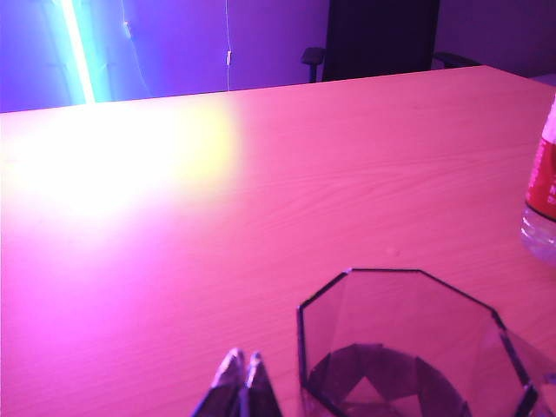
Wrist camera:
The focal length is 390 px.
<question>Depth reading at the spot at (285, 138)? (in centimeters) Number only.</question>
<answer>54.4</answer>
<question>When you look at this photo, can you tell me which of the two, the spot at (128, 348) or the spot at (145, 155), is positioned farther away from the camera that took it?</question>
<answer>spot at (145, 155)</answer>
<question>Say whether the spot at (43, 112) is located less than 100 cm from the camera that shot this.</question>
<answer>yes</answer>
<question>Is the spot at (229, 351) nearer the camera than the spot at (501, 39) is?</question>
<answer>yes</answer>
